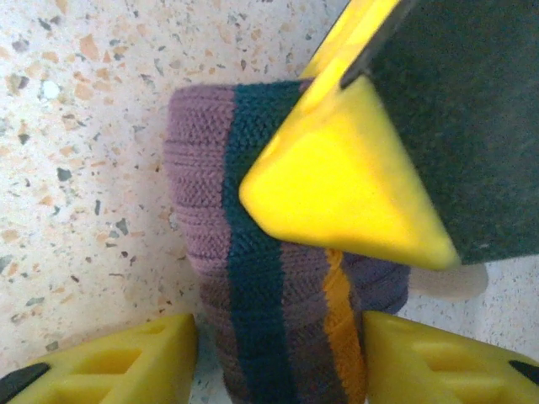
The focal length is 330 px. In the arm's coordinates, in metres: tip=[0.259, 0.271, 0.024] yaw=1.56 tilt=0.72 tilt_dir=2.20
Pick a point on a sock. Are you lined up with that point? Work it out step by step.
Sock: at (280, 300)
Going straight down, the gripper lands at: (275, 327)
Offset right in the image ≈ -0.011 m
Offset up in the image ≈ 0.015 m
Image right, in the arm's axes = (cos(yaw), sin(yaw)) = (cos(1.56), sin(1.56)) = (0.011, 1.000)
Image up, in the arm's axes = (-sin(yaw), cos(yaw)) = (-1.000, 0.011)
Move = offset right * image right + offset up * image up = -0.011 * (0.011, 1.000) + 0.015 * (-1.000, 0.011) = (-0.015, -0.011) m
Goal = tip + move = (0.259, 0.271) + (-0.015, -0.011) = (0.244, 0.260) m
Length of the move = sqrt((-0.015)^2 + (-0.011)^2) = 0.019 m
Lined up (within 0.02 m)? 0.019 < 0.02, so yes
